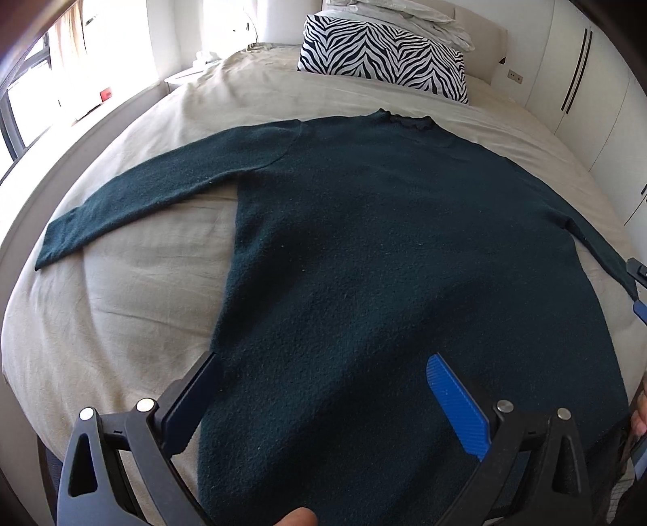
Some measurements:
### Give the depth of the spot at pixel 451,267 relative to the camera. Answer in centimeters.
The depth is 19.9 centimeters.

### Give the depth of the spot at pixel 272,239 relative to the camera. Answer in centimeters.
The depth is 20.0 centimeters.

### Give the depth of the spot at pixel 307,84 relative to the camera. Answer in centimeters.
The depth is 47.6 centimeters.

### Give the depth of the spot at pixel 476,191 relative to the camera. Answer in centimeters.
The depth is 27.0 centimeters.

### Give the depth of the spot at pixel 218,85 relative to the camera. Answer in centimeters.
The depth is 48.9 centimeters.

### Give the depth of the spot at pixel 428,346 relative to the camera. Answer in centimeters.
The depth is 16.1 centimeters.

